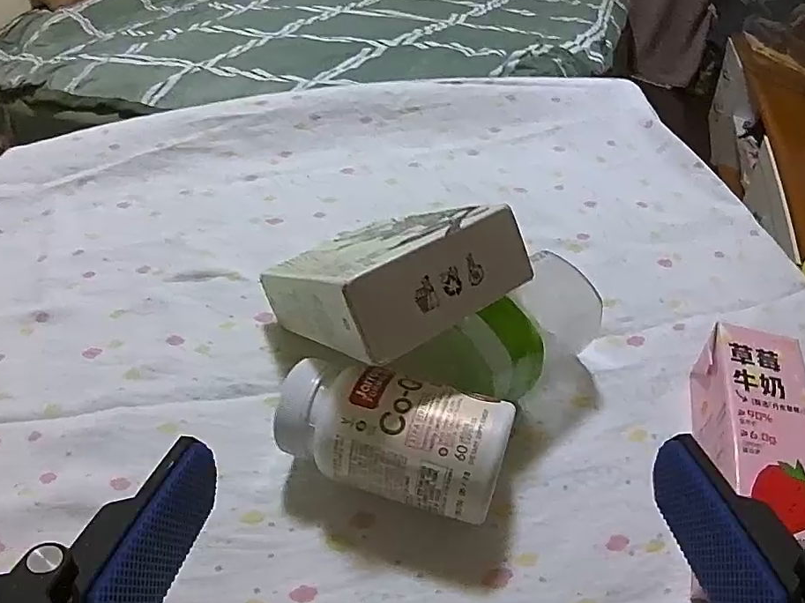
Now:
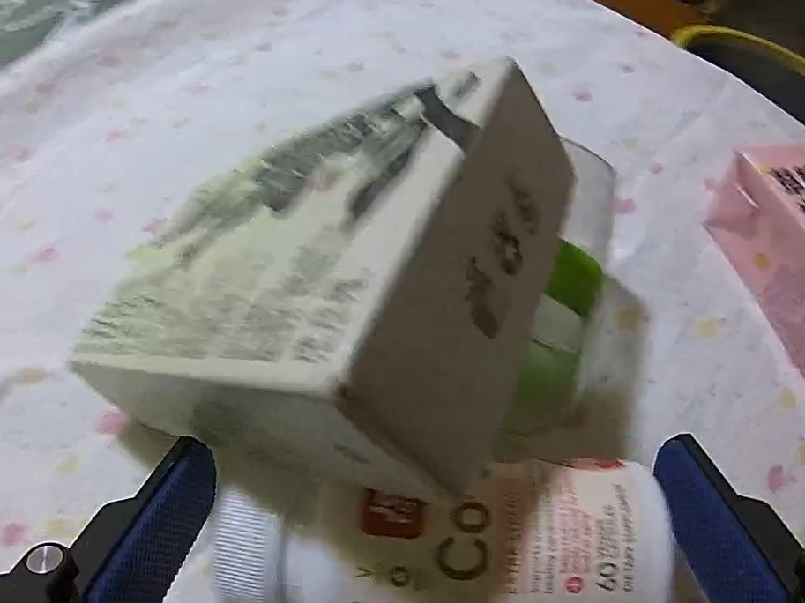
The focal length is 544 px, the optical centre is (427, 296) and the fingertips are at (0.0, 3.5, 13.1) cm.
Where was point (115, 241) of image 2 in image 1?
[318, 232]
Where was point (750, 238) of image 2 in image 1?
[705, 389]
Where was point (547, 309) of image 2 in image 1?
[474, 323]
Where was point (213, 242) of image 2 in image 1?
[355, 244]
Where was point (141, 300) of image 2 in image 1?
[311, 257]
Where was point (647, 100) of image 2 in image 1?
[716, 280]
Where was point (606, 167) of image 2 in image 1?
[596, 295]
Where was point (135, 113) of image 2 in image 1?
[366, 161]
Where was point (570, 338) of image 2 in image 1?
[493, 355]
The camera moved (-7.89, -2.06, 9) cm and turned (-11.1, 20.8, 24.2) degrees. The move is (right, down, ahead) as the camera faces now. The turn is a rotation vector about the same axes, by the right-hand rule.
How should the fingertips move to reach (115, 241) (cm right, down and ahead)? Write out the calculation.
Match in image 1: (318, 232)
Lens distortion: too large to triangulate
Estimated depth ≈ 18.2 cm
Right of the camera ≈ -11.9 cm
Down from the camera ≈ -2.1 cm
From the fingertips = (right, down, depth) - fingertips = (-11.9, -2.1, 18.2) - (0.0, 3.5, 13.1) = (-11.9, -5.6, 5.1) cm
Between the fingers? no
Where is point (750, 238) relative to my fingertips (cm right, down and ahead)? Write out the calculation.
Match in image 1: (705, 389)
Lens distortion: significant, but it mostly cancels in the depth
Without the rotation = (705, 389) rotated by (11.1, -20.8, -24.2) degrees = (483, 210)
Parallax in x = 483 - 750 = -267 px
Pixels from centre = 483 - 427 = 56 px
Depth = (focal length × move right - pixels from centre × move ahead) / parallax = (544 × (-7.89) - 56 × 9) / (-267) = (-4292.16 - 504) / (-267) = -4796.16 / (-267) = 18.0 cm
Right of the camera ≈ 12.3 cm
Down from the camera ≈ -2.2 cm
From the fingertips = (right, down, depth) - fingertips = (12.3, -2.2, 18.0) - (0.0, 3.5, 13.1) = (12.3, -5.7, 4.9) cm
Between the fingers? no
